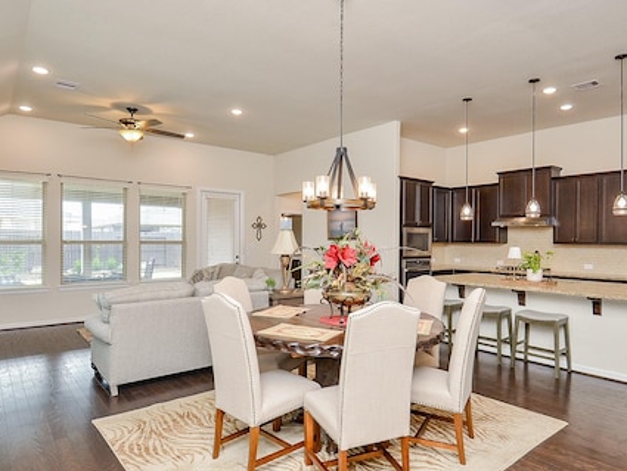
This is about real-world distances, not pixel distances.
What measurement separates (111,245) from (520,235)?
279 inches

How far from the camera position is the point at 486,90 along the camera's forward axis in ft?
16.6

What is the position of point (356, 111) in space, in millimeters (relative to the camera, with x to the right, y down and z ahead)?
(622, -1725, 5991)

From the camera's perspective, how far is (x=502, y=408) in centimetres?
340

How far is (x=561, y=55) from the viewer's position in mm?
4022

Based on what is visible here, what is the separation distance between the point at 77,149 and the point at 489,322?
6836 millimetres

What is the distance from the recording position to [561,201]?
6.27 meters

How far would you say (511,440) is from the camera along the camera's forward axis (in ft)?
9.31

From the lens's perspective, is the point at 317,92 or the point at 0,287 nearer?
the point at 317,92

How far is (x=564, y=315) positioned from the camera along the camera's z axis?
437 centimetres

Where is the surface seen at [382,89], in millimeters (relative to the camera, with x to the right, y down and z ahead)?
(845, -1732, 5088)

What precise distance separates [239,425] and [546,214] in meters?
5.46

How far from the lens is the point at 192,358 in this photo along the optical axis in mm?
4423

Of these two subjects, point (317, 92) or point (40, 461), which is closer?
point (40, 461)

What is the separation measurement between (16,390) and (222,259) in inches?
195

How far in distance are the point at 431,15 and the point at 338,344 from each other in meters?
2.69

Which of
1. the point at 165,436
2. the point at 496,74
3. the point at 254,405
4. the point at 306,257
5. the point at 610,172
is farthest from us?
the point at 306,257

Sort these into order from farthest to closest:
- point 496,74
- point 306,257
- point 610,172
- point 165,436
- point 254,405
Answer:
point 306,257 > point 610,172 > point 496,74 > point 165,436 > point 254,405

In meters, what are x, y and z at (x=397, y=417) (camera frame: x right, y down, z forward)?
(0.47, 1.00, 2.27)

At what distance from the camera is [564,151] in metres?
6.57

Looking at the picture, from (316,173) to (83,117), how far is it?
3827 mm

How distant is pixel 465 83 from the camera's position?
485cm

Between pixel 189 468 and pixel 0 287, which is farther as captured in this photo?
pixel 0 287
